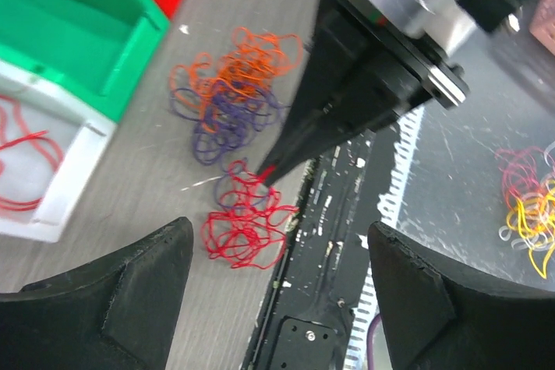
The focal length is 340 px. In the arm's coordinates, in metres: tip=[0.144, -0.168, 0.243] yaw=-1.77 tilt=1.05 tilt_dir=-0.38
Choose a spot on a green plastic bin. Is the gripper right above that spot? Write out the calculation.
Green plastic bin: pixel (81, 39)
Spot straight below the gripper: (217, 230)
Gap right in the picture ≈ -0.146 m
Gap up in the picture ≈ 0.195 m
Picture right, in the arm's axes = (cos(yaw), sin(yaw)) = (cos(-1.77), sin(-1.77)) = (-0.198, -0.980)
Picture up, in the arm's axes = (-sin(yaw), cos(yaw)) = (0.980, -0.198)
Move = gap right × picture right + gap up × picture up = -0.146 × (-0.198, -0.980) + 0.195 × (0.980, -0.198) = (0.220, 0.104) m
Goal = tip + move = (0.144, -0.168) + (0.220, 0.104) = (0.364, -0.064) m
Distance to move = √(0.220² + 0.104²) = 0.243 m
Lined up (within 0.02 m)? 0.243 ≥ 0.02, so no
